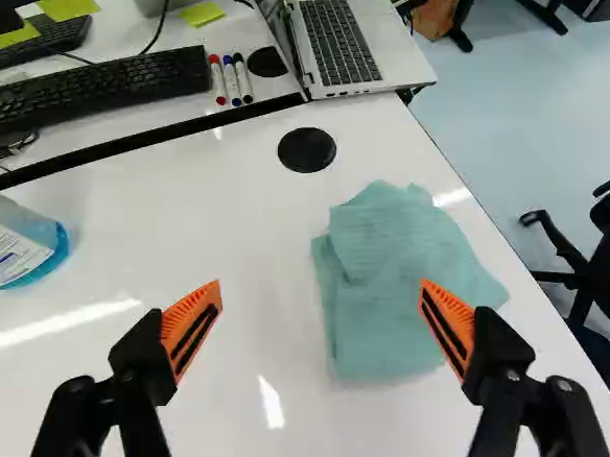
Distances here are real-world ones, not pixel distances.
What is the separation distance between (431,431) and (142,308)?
13.01 inches

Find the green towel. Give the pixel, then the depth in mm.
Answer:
(396, 274), 240 mm

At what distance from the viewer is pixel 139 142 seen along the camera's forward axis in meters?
0.404

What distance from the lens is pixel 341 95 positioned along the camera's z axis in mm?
413

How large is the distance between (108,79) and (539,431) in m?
0.633

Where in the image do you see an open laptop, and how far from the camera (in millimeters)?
(344, 40), 467 millimeters

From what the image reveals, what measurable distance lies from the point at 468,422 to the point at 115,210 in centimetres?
48.5

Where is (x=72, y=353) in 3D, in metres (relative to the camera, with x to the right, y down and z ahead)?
(-0.252, 0.136, 0.275)

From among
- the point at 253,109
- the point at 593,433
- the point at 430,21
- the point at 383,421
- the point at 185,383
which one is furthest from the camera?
the point at 430,21

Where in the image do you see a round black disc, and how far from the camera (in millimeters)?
(307, 149), 383 millimeters

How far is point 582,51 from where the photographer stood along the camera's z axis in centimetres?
169.1

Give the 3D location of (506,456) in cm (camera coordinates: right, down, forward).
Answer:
(6.5, 7.3, 7.3)

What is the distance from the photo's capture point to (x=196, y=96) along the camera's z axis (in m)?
0.437

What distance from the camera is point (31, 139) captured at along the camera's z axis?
0.408 meters

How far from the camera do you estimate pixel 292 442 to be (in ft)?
0.757

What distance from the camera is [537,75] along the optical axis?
5.173ft

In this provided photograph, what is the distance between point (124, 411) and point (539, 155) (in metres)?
1.880

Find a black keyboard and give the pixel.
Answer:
[131, 88]

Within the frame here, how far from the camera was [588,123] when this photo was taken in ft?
4.559

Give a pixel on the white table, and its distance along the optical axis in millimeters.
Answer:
(214, 234), 330 millimeters

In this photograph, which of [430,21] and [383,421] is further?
[430,21]

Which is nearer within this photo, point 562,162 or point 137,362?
point 137,362

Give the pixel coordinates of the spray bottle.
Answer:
[15, 247]
